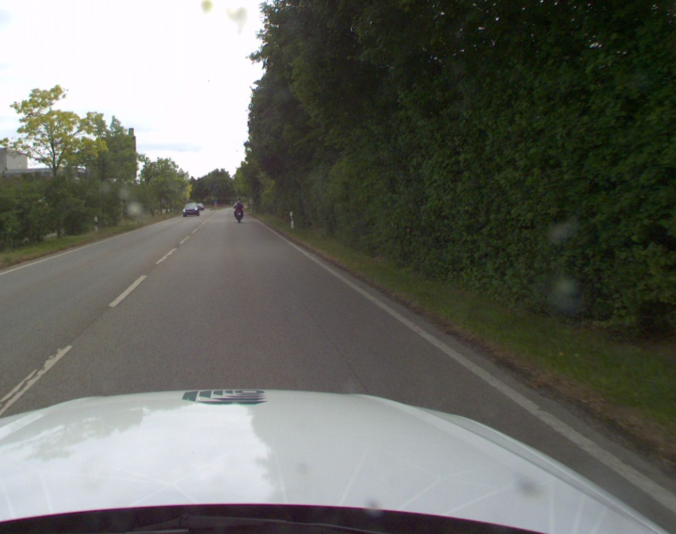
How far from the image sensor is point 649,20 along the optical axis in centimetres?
477

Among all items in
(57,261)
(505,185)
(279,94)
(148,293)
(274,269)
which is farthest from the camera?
(279,94)

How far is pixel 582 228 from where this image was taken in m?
6.31

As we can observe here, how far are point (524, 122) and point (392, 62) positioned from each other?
2276 millimetres

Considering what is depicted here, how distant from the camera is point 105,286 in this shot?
846cm

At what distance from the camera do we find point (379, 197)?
1151 cm

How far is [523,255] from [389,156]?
3.71 metres

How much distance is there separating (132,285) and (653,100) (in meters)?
7.54

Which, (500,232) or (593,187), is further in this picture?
(500,232)

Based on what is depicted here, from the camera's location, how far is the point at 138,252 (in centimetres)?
1483

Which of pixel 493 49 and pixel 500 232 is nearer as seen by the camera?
pixel 493 49

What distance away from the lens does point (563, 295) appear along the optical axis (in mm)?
6684

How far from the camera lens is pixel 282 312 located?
22.6 feet

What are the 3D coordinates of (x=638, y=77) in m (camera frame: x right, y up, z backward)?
(2.56, 1.68, -5.00)

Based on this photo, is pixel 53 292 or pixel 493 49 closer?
pixel 493 49

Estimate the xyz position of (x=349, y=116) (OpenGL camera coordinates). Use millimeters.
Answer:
(212, 3471, -11787)

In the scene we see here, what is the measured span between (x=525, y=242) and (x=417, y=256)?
310cm

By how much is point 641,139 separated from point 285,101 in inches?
650

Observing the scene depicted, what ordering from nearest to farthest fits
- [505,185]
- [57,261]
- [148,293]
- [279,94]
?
[505,185] → [148,293] → [57,261] → [279,94]

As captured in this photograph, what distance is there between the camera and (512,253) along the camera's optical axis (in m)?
7.48

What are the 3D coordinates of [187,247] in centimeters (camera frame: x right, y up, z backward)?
(-496, 58, -1591)

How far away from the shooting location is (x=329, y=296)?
8214 mm

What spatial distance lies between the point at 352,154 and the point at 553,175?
7359mm
